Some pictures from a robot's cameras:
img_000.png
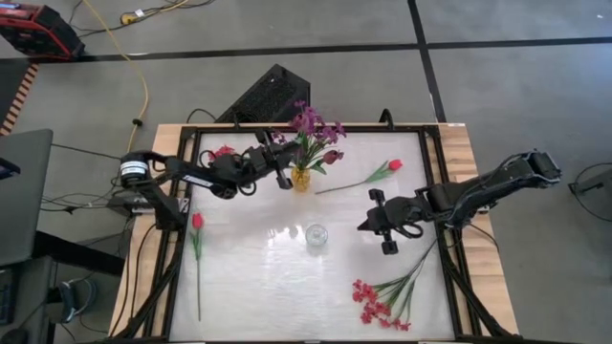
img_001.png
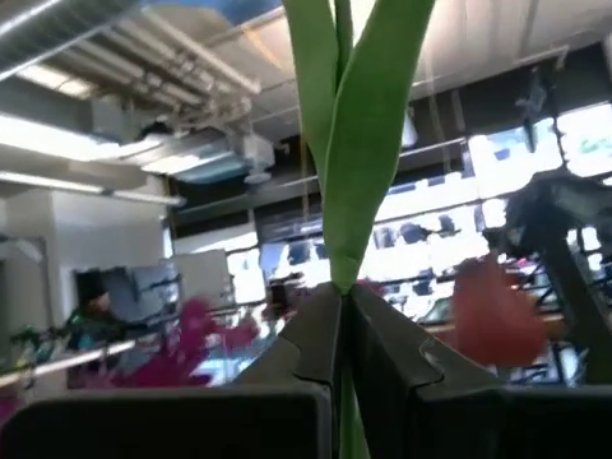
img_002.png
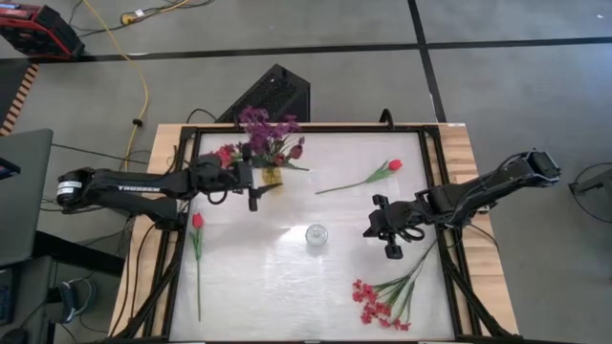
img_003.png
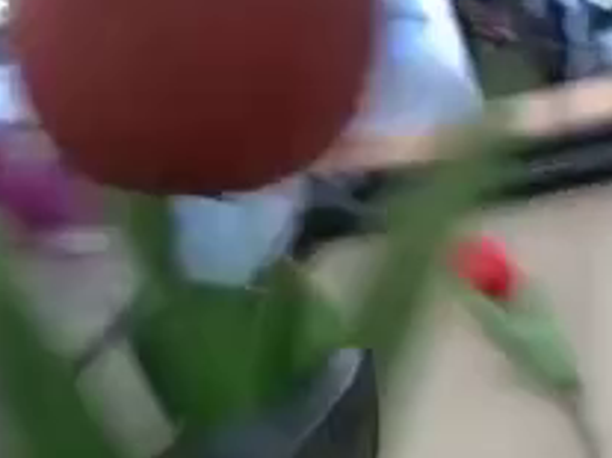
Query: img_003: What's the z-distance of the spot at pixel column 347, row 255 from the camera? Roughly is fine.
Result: 69 cm
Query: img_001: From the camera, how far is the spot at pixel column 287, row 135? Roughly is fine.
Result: 495 cm
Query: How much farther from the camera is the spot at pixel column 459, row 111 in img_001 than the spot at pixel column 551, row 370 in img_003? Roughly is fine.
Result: 394 cm
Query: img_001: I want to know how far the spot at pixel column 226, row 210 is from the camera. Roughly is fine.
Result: 488 cm
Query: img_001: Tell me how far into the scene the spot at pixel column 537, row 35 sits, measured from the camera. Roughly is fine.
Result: 380 cm
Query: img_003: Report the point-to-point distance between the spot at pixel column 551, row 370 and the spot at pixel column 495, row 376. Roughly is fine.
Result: 4 cm
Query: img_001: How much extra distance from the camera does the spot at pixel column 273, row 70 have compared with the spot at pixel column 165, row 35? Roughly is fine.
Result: 71 cm
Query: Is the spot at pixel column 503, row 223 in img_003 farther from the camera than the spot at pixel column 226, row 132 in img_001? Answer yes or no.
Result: no
